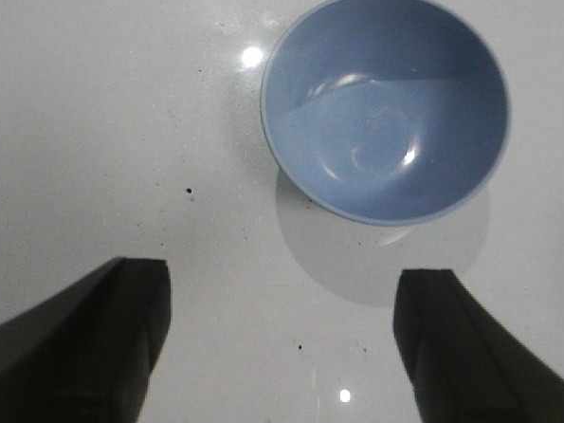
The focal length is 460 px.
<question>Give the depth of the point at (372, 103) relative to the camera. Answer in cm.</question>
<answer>30.7 centimetres.</answer>
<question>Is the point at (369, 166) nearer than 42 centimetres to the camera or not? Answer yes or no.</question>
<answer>Yes.</answer>
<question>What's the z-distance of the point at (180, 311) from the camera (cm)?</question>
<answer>28.8 centimetres.</answer>
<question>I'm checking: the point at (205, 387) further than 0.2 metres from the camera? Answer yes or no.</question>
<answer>Yes.</answer>
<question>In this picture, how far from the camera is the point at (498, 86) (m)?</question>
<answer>0.251 metres.</answer>
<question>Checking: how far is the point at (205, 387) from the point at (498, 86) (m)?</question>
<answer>0.238 metres.</answer>
